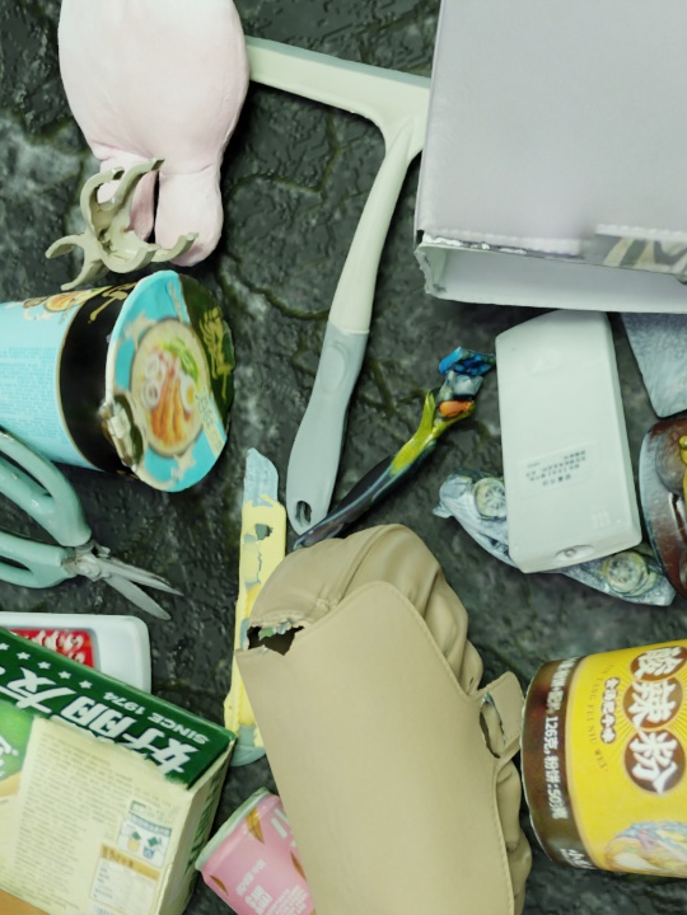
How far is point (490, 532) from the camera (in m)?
0.54
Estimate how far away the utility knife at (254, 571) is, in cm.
63.0
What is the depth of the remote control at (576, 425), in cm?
52.9
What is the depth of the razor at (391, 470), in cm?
57.7
